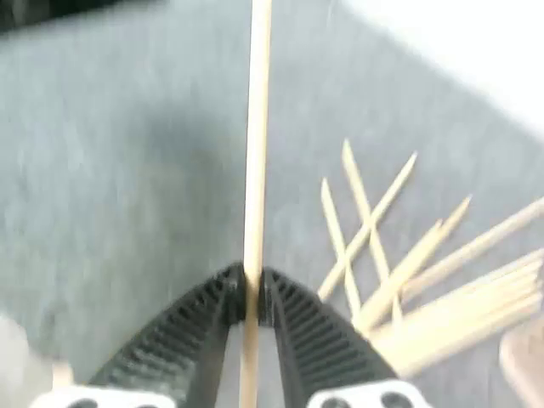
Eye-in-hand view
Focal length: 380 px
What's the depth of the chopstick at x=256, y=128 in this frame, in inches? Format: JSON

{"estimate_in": 5.1}

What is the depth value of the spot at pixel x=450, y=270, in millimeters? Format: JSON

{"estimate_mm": 315}

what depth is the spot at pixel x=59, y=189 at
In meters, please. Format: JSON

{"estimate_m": 0.332}

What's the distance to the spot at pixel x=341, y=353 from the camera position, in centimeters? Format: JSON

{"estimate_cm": 9.2}

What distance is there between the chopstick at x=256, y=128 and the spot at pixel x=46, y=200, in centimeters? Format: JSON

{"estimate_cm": 27.4}

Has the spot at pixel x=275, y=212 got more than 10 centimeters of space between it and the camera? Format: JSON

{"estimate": true}

